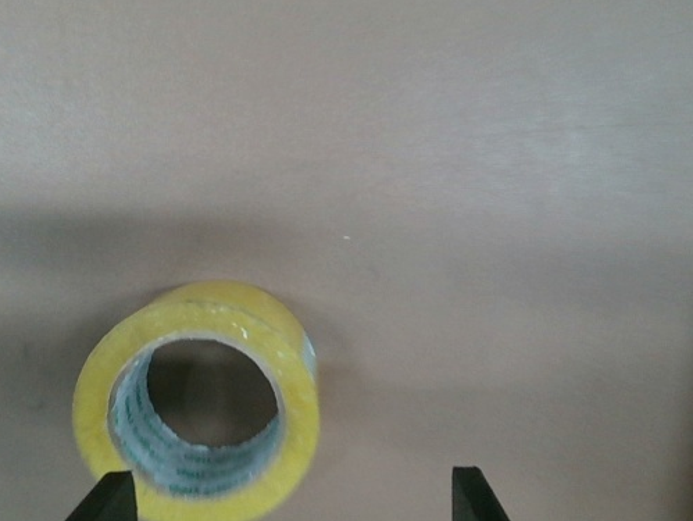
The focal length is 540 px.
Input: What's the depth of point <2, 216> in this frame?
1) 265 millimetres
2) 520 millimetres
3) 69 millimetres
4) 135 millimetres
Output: 1)
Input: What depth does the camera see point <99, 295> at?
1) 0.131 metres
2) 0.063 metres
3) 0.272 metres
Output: 3)
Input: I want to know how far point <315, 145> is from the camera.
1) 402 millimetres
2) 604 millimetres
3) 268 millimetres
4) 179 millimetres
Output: 3)
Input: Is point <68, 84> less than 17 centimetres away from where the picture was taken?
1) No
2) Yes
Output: 1)
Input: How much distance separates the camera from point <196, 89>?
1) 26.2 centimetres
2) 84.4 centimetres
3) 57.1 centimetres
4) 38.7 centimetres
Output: 1)
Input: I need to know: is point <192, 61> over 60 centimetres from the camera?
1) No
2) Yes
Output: 1)
